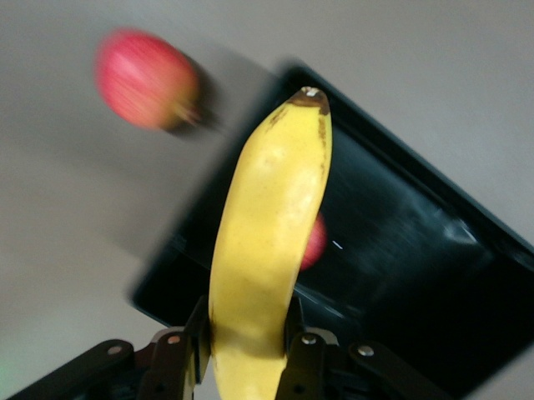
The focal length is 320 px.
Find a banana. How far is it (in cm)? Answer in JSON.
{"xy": [270, 242], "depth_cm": 11.9}
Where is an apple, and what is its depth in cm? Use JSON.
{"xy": [315, 242], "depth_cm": 29.0}
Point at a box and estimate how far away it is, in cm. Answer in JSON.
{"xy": [417, 259], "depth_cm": 36.6}
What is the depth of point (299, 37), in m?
0.30
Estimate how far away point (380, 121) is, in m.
0.32
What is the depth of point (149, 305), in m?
0.29
